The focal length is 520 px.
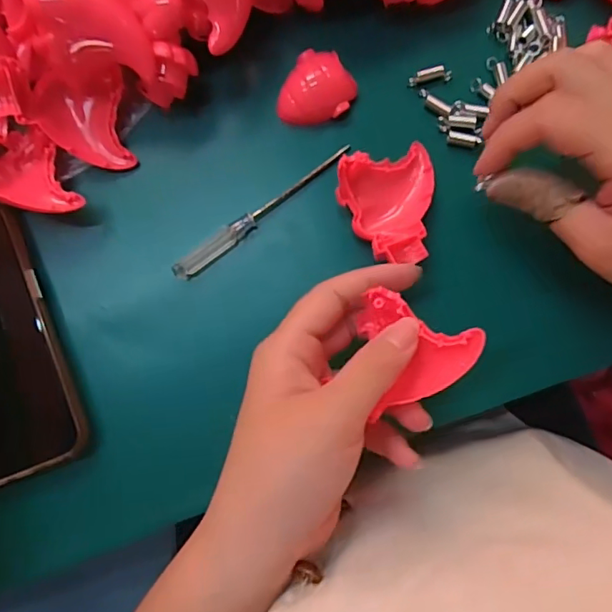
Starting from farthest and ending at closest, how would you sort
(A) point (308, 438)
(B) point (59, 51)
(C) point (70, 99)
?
(C) point (70, 99), (B) point (59, 51), (A) point (308, 438)

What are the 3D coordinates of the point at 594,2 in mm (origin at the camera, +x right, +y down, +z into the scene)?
(166, -175, 298)

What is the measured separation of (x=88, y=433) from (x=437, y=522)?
0.187 metres

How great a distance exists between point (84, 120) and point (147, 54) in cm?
6.1

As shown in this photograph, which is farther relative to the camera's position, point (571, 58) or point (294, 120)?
point (294, 120)

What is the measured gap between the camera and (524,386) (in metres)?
0.293

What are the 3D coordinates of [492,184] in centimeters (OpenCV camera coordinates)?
(8.9, -5.8, 24.7)

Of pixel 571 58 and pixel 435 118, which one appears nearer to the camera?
pixel 571 58

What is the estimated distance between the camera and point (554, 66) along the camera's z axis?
226 mm

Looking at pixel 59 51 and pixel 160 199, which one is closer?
pixel 59 51

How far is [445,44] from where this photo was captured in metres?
0.301

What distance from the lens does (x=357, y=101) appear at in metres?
0.298

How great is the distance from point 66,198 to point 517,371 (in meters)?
0.265

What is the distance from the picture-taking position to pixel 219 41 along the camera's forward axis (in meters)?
0.261

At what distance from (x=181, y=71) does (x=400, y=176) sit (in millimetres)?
129

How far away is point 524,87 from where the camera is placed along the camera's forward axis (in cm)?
23.4

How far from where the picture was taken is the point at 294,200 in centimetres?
29.7

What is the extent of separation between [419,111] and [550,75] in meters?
0.083

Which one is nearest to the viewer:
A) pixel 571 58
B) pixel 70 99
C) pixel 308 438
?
pixel 308 438

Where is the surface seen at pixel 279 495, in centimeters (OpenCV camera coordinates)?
(-1.0, 7.4, 20.2)

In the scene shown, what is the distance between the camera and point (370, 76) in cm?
29.8

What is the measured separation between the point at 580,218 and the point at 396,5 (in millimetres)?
163

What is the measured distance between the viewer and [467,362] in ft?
0.703
